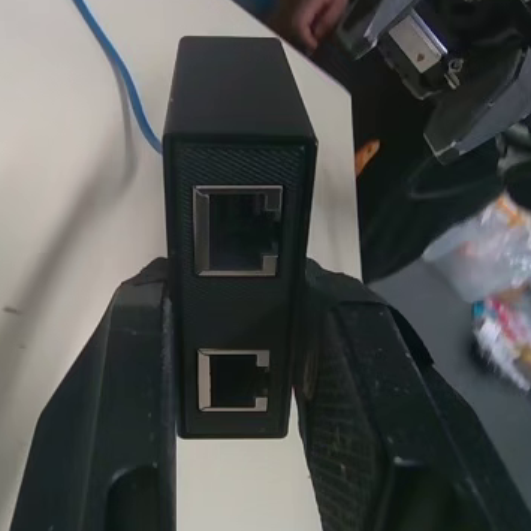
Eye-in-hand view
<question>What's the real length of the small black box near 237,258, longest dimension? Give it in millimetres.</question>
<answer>It comes to about 69 millimetres.</answer>
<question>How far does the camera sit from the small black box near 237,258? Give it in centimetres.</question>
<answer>Somewhere near 8.1 centimetres.</answer>
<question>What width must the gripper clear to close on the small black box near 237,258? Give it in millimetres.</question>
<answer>roughly 19 millimetres</answer>
